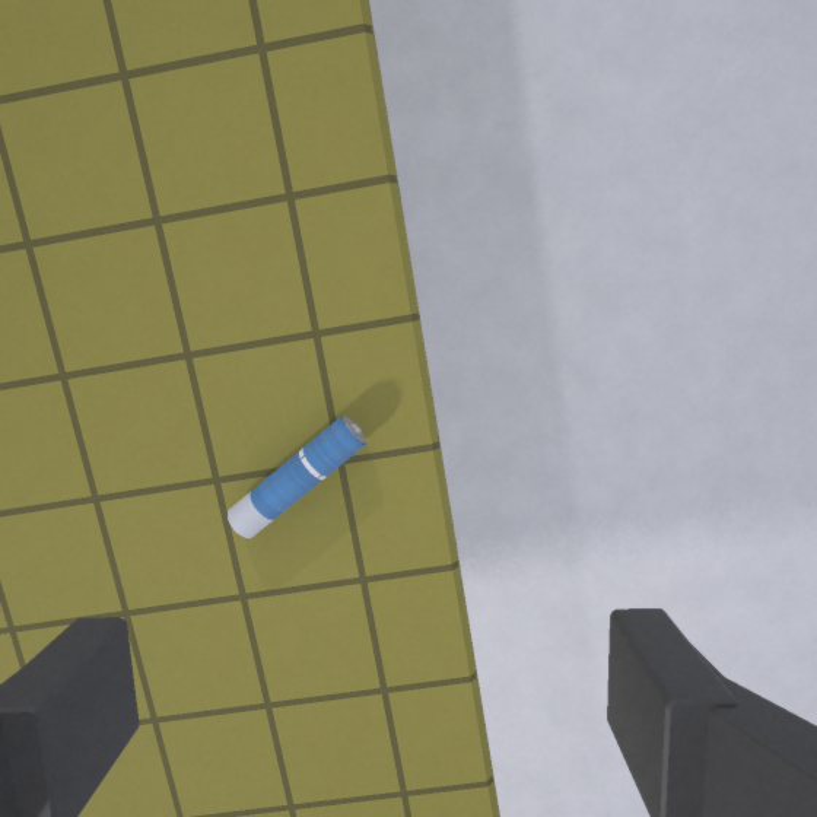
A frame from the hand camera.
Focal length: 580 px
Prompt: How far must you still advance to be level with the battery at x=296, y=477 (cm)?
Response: 5.9

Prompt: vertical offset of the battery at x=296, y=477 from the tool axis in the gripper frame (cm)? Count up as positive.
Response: 1.8

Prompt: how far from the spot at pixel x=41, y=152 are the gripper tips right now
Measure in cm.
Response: 15.7

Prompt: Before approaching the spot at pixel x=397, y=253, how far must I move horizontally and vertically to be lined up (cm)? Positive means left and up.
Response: [-0.2, 7.9]

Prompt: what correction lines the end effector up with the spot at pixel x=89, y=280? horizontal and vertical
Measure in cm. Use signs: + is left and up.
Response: [8.4, 7.1]

